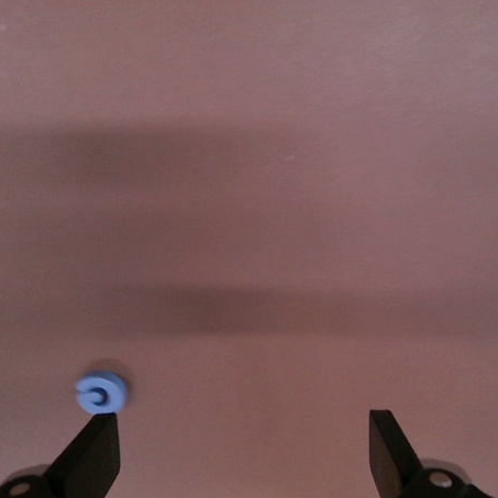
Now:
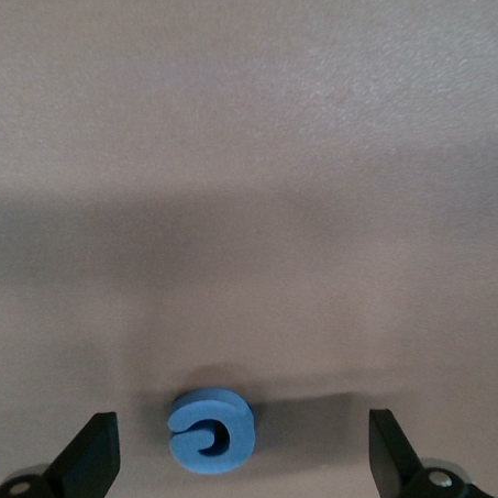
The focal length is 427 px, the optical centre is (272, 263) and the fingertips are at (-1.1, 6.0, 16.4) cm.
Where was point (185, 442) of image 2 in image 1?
[86, 397]
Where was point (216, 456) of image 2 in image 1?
[102, 407]
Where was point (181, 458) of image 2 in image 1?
[84, 406]
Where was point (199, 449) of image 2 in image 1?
[93, 401]
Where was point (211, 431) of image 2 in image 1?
[99, 394]
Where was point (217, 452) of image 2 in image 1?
[103, 404]
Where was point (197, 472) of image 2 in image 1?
[92, 413]
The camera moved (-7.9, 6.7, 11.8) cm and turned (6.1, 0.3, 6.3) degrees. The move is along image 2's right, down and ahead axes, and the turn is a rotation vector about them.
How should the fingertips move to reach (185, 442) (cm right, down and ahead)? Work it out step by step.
Match in image 1: (86, 397)
Lens distortion: small
Corrected for the turn = (86, 397) rotated by (-6.1, -0.3, -6.3) degrees = (94, 470)
Parallax in x = 94 - 185 = -91 px
Pixels from centre = 94 - 272 = -178 px
Depth = (focal length * move right - pixels from centre * move ahead) / parallax = (427 * (-7.9) - (-178) * 11.8) / (-91) = (-3373.3 - (-2100.4)) / (-91) = -1272.9 / (-91) = 14.0 cm
Right of the camera = (x - centre x) * depth / focal length = (185 - 272) * 14.0 / 427 = -2.9 cm
Down from the camera = (y - centre y) * depth / focal length = (442 - 263) * 14.0 / 427 = 5.9 cm
Offset = (right, down, depth) - fingertips = (-2.9, 5.9, 14.0) - (-1.1, 6.0, 16.4) = (-1.8, -0.1, -2.4) cm
Would the fingertips close on that exact spot? yes
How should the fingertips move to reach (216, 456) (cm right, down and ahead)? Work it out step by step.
Match in image 1: (102, 407)
Lens distortion: small
Corrected for the turn = (102, 407) rotated by (-6.1, -0.3, -6.3) degrees = (112, 479)
Parallax in x = 112 - 216 = -104 px
Pixels from centre = 112 - 272 = -160 px
Depth = (focal length * move right - pixels from centre * move ahead) / parallax = (427 * (-7.9) - (-160) * 11.8) / (-104) = (-3373.3 - (-1888)) / (-104) = -1485.3 / (-104) = 14.3 cm
Right of the camera = (x - centre x) * depth / focal length = (216 - 272) * 14.3 / 427 = -1.9 cm
Down from the camera = (y - centre y) * depth / focal length = (456 - 263) * 14.3 / 427 = 6.5 cm
Offset = (right, down, depth) - fingertips = (-1.9, 6.5, 14.3) - (-1.1, 6.0, 16.4) = (-0.8, 0.5, -2.1) cm
Would the fingertips close on that exact spot? yes
